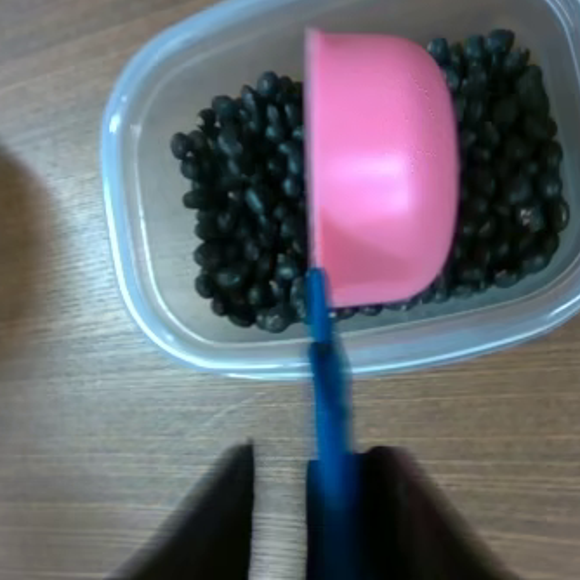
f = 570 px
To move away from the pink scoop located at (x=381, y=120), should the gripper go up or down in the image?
down
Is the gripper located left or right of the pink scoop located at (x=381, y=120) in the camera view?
left
